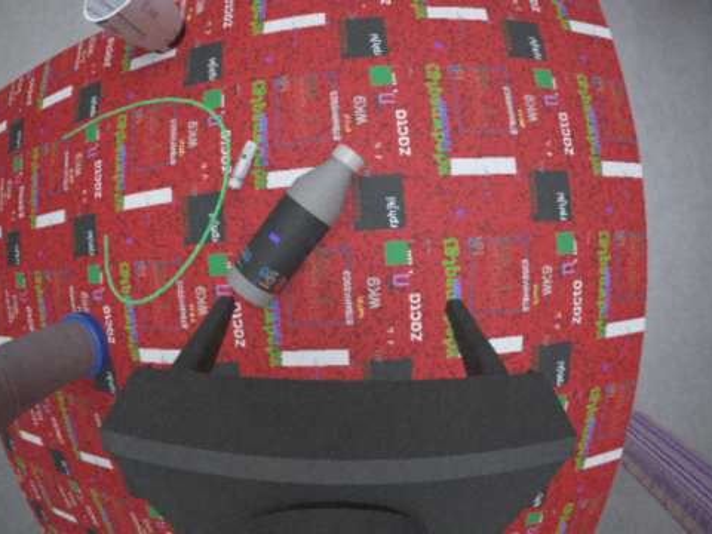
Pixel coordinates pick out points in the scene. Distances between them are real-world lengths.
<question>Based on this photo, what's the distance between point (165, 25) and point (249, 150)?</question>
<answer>Roughly 7 inches.</answer>
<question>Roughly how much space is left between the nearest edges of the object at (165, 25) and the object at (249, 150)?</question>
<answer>Roughly 7 inches.</answer>
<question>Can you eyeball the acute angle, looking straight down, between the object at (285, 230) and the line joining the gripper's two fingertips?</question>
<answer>Roughly 53°.</answer>
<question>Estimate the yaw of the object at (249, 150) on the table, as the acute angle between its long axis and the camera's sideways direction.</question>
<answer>Roughly 66°.</answer>
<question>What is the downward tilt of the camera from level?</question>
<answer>Roughly 85°.</answer>
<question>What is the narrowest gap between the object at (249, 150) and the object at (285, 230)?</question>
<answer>Roughly 2 inches.</answer>
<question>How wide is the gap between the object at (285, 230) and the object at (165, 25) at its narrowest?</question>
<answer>Roughly 10 inches.</answer>
